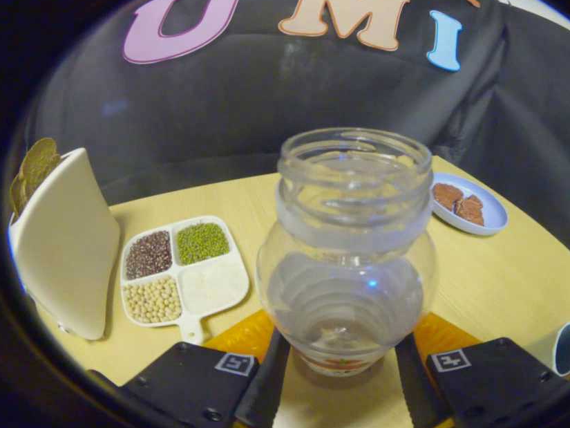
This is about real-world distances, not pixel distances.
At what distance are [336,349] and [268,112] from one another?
0.494 m

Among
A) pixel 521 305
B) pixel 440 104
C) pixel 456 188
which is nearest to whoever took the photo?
pixel 521 305

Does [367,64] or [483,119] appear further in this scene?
[483,119]

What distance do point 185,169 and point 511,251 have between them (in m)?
0.691

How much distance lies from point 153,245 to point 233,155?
319 millimetres

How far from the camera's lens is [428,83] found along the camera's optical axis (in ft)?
1.554

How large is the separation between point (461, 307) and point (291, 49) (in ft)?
1.953

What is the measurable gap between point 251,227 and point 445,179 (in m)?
0.400

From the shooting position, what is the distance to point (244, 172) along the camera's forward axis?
1.732ft

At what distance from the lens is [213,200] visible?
0.345 metres

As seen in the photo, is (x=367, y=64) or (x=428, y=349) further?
(x=367, y=64)

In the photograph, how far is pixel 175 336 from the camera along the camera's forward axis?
0.167 m

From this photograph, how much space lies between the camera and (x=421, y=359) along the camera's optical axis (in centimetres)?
6.2

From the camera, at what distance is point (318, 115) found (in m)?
0.483

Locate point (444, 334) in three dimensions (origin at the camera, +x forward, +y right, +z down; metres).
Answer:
(0.073, 0.071, 0.068)

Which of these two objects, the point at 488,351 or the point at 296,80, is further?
the point at 296,80

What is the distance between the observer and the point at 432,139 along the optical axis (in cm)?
60.7

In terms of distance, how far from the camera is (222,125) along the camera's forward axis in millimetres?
443

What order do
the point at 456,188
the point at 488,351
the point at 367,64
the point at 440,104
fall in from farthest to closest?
the point at 440,104 → the point at 367,64 → the point at 456,188 → the point at 488,351

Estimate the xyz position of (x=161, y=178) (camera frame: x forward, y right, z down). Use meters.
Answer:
(0.470, -0.297, -0.091)

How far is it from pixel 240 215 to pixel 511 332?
41.2cm

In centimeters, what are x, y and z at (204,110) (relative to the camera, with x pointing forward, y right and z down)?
(40.9, -18.4, -23.9)

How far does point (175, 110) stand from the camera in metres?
0.388
